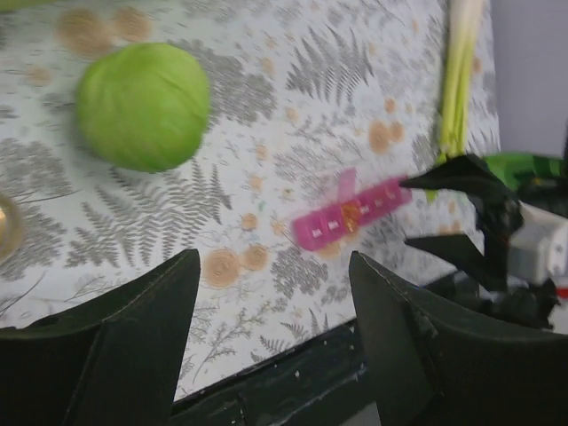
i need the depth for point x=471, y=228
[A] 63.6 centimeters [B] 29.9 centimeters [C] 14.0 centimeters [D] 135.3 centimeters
[A] 63.6 centimeters
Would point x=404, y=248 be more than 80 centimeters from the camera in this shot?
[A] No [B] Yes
[A] No
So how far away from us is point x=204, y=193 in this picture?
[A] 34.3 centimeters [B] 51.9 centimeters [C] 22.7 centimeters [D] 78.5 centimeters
[A] 34.3 centimeters
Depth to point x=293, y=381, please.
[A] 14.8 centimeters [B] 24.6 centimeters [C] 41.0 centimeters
[C] 41.0 centimeters
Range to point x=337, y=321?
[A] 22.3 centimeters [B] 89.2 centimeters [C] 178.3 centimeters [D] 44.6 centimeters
[D] 44.6 centimeters
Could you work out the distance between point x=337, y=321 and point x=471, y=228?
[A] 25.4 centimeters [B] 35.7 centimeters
[B] 35.7 centimeters
